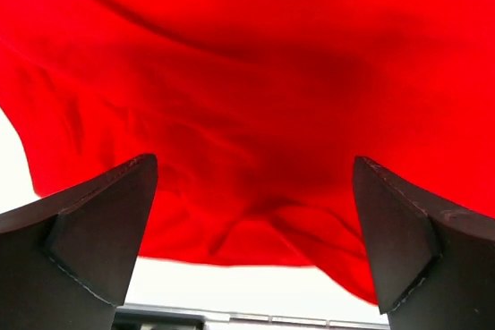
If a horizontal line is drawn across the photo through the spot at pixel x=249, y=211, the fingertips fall above it.
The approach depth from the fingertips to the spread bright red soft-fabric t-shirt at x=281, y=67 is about 47mm.
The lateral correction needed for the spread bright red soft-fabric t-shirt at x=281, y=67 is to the right.
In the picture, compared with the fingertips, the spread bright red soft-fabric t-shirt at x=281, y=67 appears higher.
